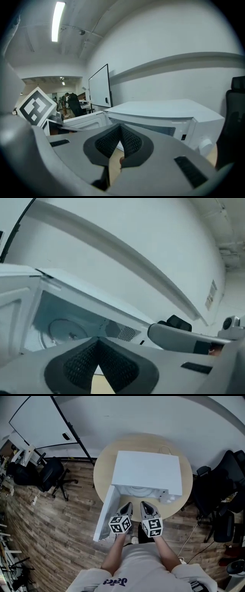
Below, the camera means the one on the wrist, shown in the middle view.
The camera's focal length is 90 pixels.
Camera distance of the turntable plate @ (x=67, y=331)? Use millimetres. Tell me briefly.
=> Roughly 324 mm from the viewpoint.
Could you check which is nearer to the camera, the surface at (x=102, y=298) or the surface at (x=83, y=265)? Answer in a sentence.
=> The nearer one is the surface at (x=102, y=298).
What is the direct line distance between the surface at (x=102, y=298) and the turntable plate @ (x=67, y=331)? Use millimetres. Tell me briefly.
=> Roughly 246 mm.
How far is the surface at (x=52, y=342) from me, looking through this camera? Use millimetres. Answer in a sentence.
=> I'd estimate 228 mm.
